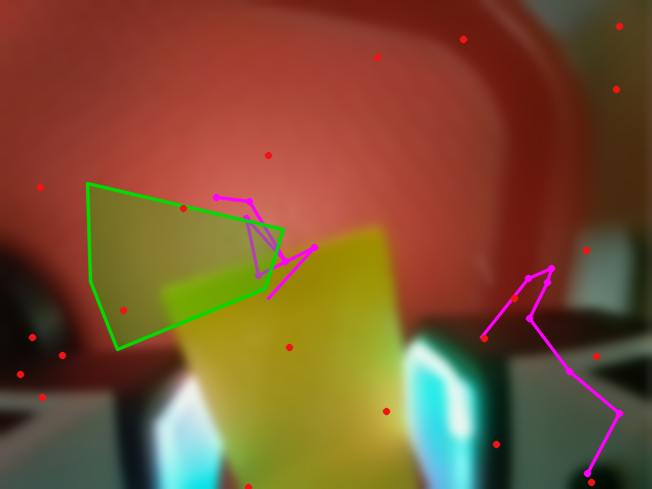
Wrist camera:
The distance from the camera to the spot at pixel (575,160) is 102 millimeters.
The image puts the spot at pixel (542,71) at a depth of 101 millimeters.
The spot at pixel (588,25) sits 100 millimeters from the camera.
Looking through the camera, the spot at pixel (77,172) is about 107 millimeters away.
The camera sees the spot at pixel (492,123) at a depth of 113 millimeters.
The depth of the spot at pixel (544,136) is 104 millimeters.
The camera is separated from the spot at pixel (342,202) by 111 millimeters.
